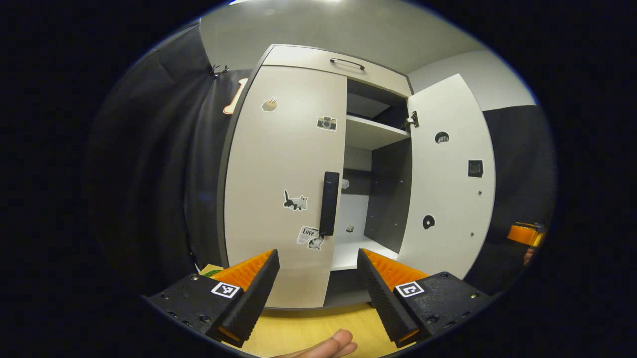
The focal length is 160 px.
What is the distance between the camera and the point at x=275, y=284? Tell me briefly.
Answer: Looks like 31.3 centimetres.
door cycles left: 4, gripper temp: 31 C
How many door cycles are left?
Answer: There are 4 door cycles left.
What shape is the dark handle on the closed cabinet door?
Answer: It's a long, narrow upright bar.
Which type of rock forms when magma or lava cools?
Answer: igneous rock
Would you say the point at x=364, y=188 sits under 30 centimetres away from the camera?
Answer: no
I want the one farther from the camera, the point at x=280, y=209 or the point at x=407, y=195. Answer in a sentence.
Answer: I'd go with the point at x=407, y=195.
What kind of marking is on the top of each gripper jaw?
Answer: black and white square tag
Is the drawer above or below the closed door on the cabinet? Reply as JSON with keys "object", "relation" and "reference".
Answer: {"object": "drawer", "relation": "above", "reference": "closed door"}
